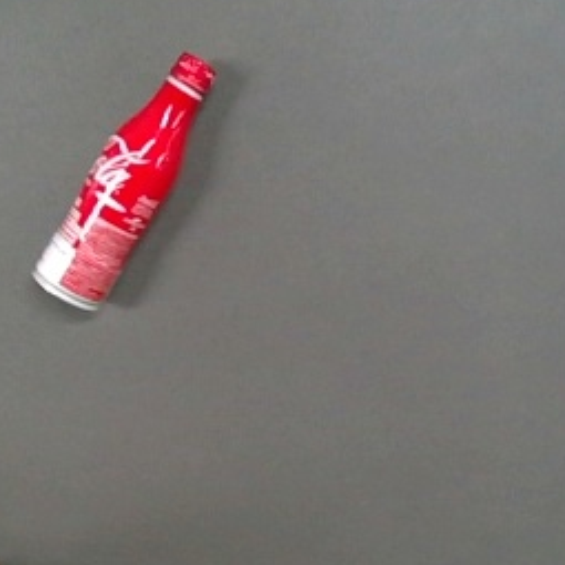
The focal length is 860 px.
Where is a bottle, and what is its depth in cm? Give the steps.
Position in the image: (129, 182)
Edges: (59, 298), (201, 61)
Size in pixels = sqrt((201 - 59)^2 + (298 - 61)^2) = 276 px
True size ≈ 18.8 cm
Distance = focal length * true size / size in pixels = 860 * 18.8 / 276 = 58.6 cm
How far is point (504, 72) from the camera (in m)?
0.60
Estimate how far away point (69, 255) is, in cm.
58.4
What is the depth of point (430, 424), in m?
0.66
